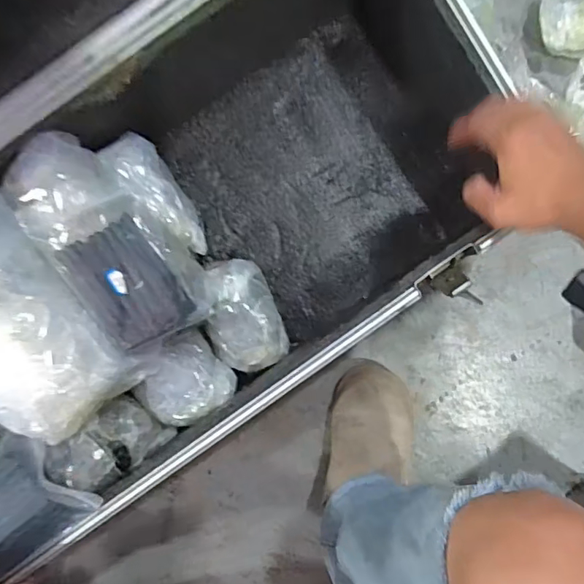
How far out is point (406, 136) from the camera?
656 millimetres

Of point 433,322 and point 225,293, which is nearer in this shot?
point 225,293

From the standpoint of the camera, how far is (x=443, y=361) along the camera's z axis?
69.7 cm

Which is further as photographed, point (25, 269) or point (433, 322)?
point (433, 322)

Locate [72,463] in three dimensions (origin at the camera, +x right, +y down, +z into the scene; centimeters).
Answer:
(-22.2, 17.8, 52.7)

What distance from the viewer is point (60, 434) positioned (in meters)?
0.49

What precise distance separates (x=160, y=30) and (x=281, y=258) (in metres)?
0.27

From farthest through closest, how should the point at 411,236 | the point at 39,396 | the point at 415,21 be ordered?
the point at 411,236
the point at 415,21
the point at 39,396

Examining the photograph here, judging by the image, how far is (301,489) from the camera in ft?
2.34

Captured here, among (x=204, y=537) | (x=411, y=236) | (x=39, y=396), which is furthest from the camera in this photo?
(x=204, y=537)

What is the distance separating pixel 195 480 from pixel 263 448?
10.9 cm

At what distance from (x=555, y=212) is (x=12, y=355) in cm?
48.2

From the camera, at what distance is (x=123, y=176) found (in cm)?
57.7

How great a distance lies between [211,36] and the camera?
2.809ft

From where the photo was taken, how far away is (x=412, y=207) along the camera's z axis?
25.98 inches

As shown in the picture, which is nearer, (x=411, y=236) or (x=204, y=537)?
(x=411, y=236)

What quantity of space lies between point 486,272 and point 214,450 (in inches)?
18.28

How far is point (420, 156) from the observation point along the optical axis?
2.146 ft

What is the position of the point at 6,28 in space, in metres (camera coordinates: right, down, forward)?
(-0.242, -0.222, 0.495)

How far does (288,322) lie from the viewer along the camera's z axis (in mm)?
672

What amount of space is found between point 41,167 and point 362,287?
1.225 feet

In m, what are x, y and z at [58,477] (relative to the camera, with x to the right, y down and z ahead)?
(-0.236, 0.191, 0.526)

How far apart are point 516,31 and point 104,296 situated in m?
0.63
